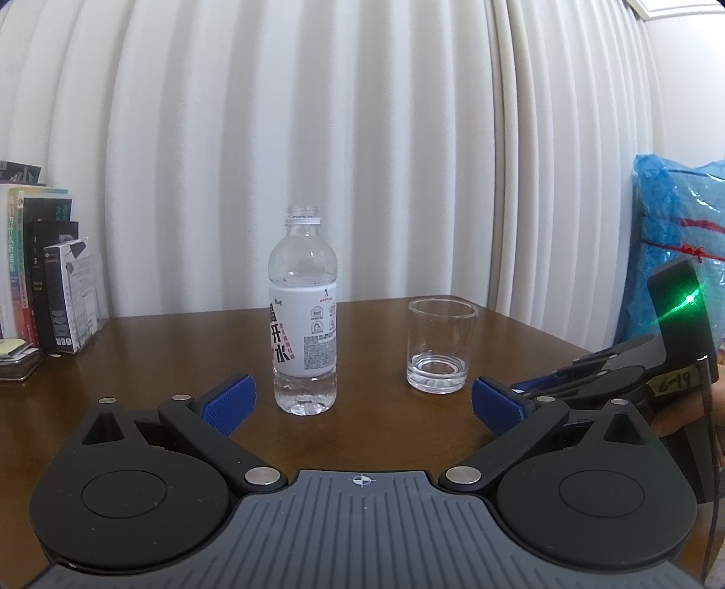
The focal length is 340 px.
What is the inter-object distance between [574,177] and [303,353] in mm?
950

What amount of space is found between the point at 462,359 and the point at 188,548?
1.077 feet

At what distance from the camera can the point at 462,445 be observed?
10.08 inches

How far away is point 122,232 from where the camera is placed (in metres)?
0.48

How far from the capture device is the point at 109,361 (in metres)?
0.35

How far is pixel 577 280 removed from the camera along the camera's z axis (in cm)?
93.0

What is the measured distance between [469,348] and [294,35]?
65.4cm

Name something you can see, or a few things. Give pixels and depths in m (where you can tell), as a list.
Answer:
- clear water bottle (304, 313)
- empty drinking glass (442, 345)
- blue plastic bag (680, 236)
- brown table (136, 363): 0.356 m

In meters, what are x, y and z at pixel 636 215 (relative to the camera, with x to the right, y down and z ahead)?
(1.025, -0.332, 0.932)

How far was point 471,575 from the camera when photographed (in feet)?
0.12

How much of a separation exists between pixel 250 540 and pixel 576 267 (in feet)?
3.66

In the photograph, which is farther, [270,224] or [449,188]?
[449,188]

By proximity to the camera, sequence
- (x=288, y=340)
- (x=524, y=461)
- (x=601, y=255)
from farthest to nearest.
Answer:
(x=601, y=255) → (x=288, y=340) → (x=524, y=461)

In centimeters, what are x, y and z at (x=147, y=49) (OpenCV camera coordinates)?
(-40.0, -47.9, 40.7)

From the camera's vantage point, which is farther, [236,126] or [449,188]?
[449,188]

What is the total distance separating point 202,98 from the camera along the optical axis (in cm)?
48.6

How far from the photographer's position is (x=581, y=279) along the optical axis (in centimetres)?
92.0

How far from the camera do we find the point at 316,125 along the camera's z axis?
23.11 inches
